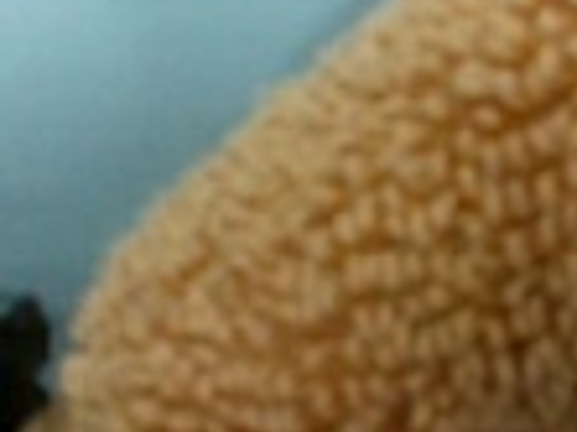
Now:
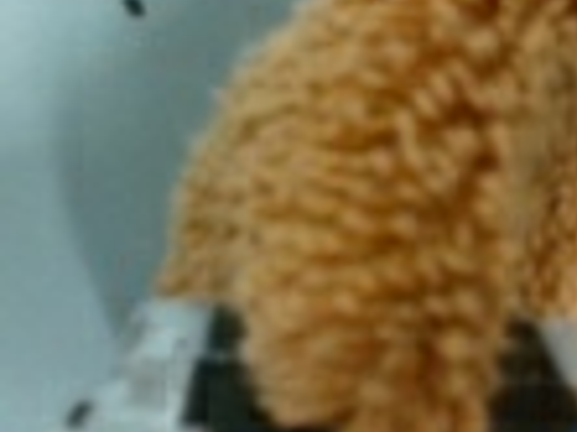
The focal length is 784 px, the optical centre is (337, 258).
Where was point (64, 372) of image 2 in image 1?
out of view
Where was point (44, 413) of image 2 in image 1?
out of view
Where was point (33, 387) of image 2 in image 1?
out of view
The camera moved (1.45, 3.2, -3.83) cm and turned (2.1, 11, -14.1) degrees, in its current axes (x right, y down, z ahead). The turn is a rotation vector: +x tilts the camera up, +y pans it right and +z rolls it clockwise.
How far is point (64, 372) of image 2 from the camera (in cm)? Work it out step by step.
Match in image 1: out of view, so can't triangulate
Depth by eye ≈ 12.5 cm
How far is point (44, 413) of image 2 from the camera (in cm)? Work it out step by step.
Match in image 1: out of view, so can't triangulate
Depth by eye ≈ 12.7 cm
